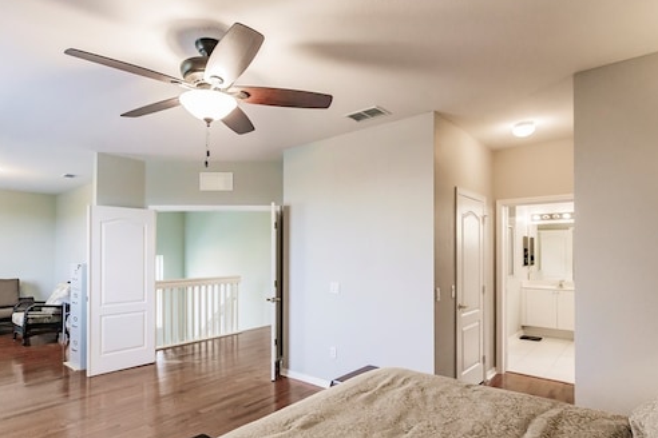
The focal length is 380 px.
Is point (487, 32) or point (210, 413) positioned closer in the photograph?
point (487, 32)

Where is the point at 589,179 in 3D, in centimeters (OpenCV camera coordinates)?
(175, -26, 280)

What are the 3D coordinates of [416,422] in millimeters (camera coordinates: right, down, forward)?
(358, 850, 1561)

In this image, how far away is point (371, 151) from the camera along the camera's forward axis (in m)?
3.88

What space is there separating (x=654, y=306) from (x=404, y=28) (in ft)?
7.45

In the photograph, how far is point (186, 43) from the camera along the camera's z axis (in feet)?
7.20

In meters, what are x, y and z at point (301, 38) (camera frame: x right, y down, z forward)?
(-0.17, -1.02, 2.23)

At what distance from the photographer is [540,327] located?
676cm

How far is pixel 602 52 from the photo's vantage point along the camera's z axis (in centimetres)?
261

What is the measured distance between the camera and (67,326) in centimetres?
564

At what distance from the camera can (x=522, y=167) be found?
4.70m

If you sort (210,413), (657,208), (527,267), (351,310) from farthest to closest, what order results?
1. (527,267)
2. (351,310)
3. (210,413)
4. (657,208)

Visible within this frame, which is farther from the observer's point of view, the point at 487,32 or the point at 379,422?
the point at 487,32

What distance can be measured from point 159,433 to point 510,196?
4449 millimetres

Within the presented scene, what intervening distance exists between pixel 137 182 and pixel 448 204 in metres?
3.80

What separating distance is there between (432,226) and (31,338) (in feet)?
21.2

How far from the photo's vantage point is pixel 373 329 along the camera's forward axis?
3.70 m

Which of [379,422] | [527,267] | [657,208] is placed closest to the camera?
[379,422]

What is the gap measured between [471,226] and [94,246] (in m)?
4.28

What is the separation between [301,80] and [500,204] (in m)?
3.16

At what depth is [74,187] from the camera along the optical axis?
6.70 metres

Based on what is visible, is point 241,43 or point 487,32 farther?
point 487,32

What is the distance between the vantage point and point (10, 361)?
455 centimetres
